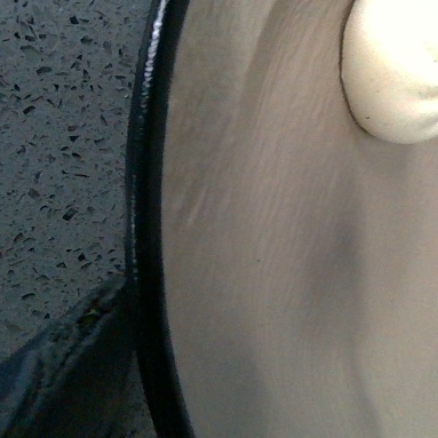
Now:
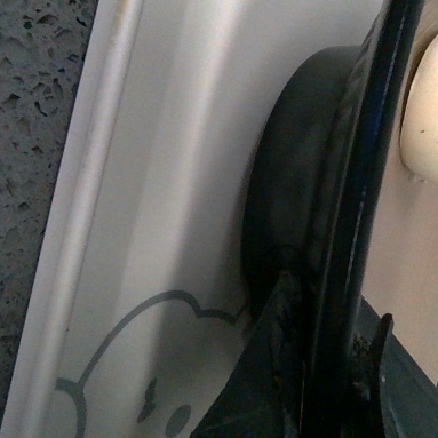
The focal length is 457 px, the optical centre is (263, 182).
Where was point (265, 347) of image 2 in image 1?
on the gripper
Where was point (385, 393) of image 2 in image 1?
on the gripper
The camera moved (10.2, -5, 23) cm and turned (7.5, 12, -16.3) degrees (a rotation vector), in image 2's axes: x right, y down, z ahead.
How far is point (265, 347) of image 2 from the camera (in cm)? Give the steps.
Match in image 1: it moves with the camera, so can't triangulate
Depth by eye ≈ 7.3 cm
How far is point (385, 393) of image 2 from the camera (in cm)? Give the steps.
Match in image 1: it moves with the camera, so can't triangulate
Depth by eye ≈ 6.3 cm
